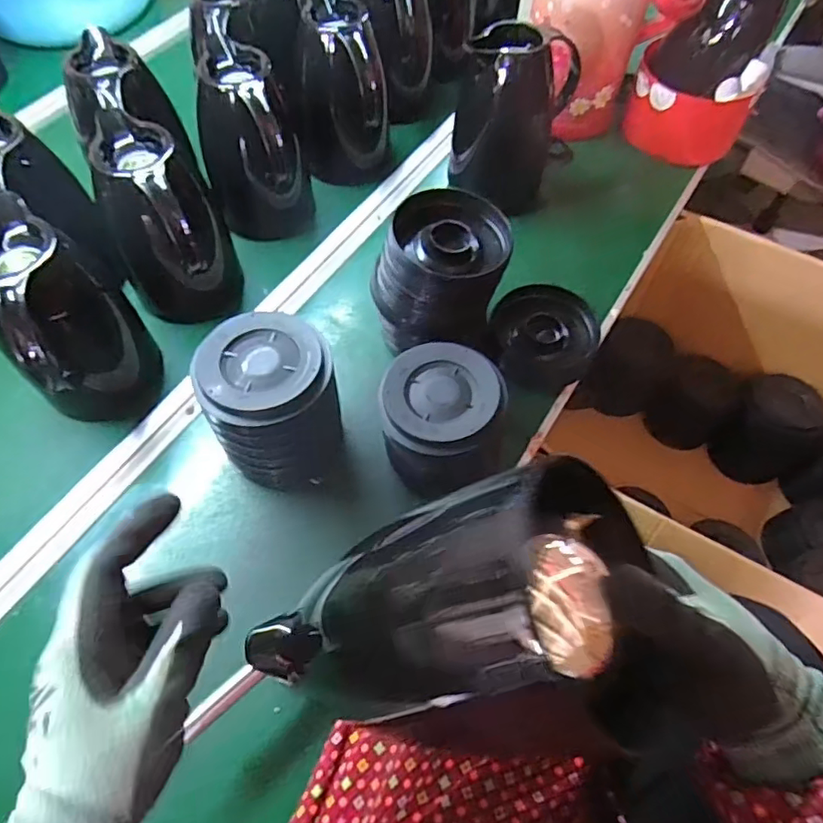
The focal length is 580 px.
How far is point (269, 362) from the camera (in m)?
0.511
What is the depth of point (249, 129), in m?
0.657
